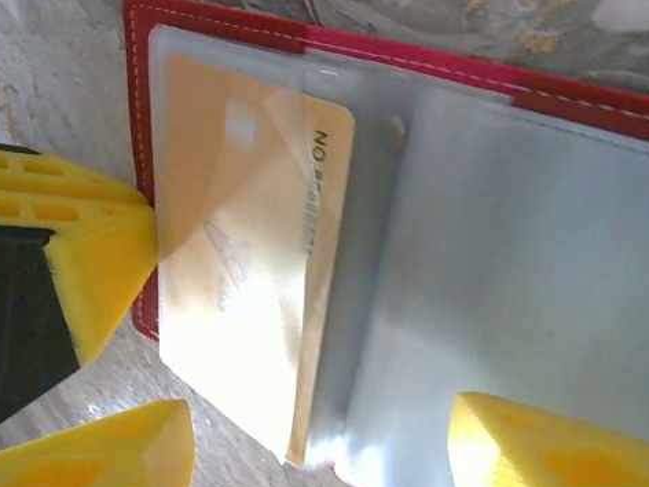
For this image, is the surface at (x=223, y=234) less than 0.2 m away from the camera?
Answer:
yes
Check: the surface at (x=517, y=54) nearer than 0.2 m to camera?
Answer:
yes
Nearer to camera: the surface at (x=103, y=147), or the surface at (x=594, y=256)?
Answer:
the surface at (x=594, y=256)
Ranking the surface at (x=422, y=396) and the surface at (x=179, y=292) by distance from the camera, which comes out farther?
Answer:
the surface at (x=179, y=292)
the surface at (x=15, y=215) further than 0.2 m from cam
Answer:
no
